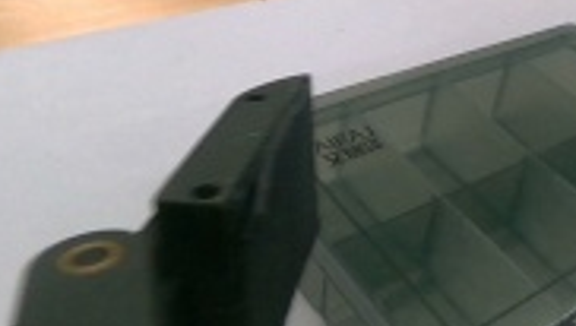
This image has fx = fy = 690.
Work out how far point (368, 93) is from the camera's viewpoint.
Answer:
28.7 cm
What's the z-distance of point (144, 194) from the camera?
Answer:
30.5 cm
depth from camera for point (137, 121)
Answer:
34.2 cm
Please verify whether the lens is less than 12 cm from point (457, 99).
Answer:
No
Camera distance of point (99, 144)?
Answer:
32.8 cm
